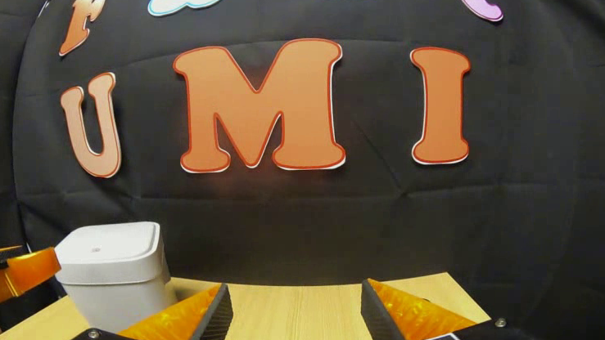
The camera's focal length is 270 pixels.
(1) How far is it from the spot at column 256, row 195 over to the spot at column 467, row 83, in centimeters? No need to be exact.
Solution: My estimate is 58 cm.
(2) Need to know the nearer one: the spot at column 219, row 296 or the spot at column 467, row 83.
Solution: The spot at column 219, row 296 is nearer.
(3) Depth estimate for the spot at column 151, row 26, please. [centimeters] No need to be exact.
Solution: It's about 48 cm away.
(4) Distance of the spot at column 408, row 1 from the lens, in centimeters? No need to be exact.
Solution: Approximately 46 cm.
(5) Camera distance of the spot at column 256, row 195, in centimeters? No need to be exact.
Solution: Close to 57 cm.
(6) Checking: how far is the spot at column 471, row 123 from the spot at column 408, row 1, in centimeters? No need to be exact.
Solution: I'd say 36 cm.
